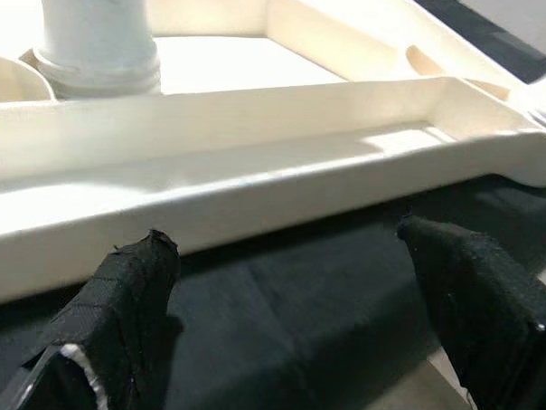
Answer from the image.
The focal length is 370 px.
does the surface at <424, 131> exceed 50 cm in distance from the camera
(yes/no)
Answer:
no
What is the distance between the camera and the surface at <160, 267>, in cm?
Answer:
approximately 8.9 cm
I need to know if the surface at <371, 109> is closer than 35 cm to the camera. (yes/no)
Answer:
yes
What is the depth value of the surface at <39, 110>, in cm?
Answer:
approximately 12.9 cm
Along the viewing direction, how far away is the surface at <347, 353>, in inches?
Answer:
approximately 5.1 in
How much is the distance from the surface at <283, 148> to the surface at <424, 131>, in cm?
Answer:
approximately 10.8 cm
